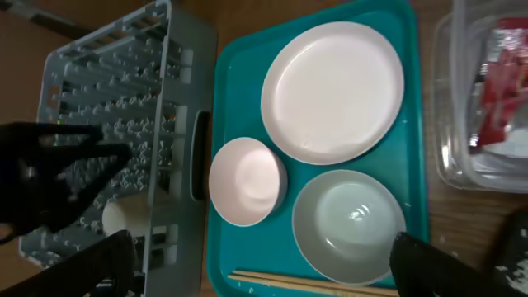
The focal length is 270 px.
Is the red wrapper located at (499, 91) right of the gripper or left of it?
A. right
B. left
A
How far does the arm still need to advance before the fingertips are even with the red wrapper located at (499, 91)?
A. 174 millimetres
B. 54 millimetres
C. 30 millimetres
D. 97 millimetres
A
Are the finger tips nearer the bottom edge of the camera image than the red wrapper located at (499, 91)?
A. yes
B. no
A
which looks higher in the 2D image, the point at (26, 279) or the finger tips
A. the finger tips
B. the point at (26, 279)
A
